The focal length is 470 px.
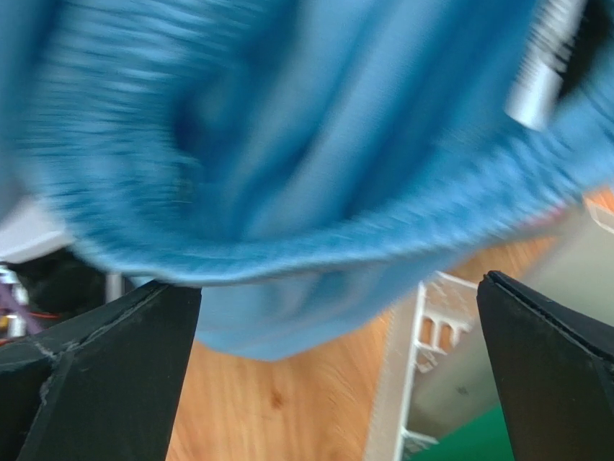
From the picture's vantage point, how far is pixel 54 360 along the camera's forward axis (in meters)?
0.082

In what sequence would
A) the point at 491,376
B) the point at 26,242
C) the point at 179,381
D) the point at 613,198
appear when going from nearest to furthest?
the point at 179,381 < the point at 26,242 < the point at 491,376 < the point at 613,198

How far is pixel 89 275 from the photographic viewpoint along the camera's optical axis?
403mm

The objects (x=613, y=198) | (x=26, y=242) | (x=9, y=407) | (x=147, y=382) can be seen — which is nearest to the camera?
(x=9, y=407)

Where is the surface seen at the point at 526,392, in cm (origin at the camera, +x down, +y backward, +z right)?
(3.9, -10.7, 5.3)

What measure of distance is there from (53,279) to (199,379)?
16.6cm

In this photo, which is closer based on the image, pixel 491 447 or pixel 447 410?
pixel 491 447

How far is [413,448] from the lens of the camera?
391 millimetres

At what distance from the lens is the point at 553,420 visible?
0.093 m

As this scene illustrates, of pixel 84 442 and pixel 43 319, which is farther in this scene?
pixel 43 319

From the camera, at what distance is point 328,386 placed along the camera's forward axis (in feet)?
1.586

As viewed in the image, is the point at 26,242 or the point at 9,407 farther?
the point at 26,242

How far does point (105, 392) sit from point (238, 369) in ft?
1.302

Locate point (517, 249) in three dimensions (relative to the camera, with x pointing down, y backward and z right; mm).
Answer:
(27, -620, 291)

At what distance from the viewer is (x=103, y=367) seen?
0.093 m

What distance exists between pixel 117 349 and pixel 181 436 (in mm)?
383

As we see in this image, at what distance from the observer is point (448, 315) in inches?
21.30

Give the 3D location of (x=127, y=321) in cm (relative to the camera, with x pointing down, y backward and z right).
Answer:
(2.0, -10.5, -3.9)

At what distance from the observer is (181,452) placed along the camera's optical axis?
43.0cm

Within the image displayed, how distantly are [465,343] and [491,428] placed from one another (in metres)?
0.089

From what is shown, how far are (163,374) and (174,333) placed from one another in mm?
11

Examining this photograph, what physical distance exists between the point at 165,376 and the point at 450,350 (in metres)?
0.309

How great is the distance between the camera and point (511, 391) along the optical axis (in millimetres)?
117
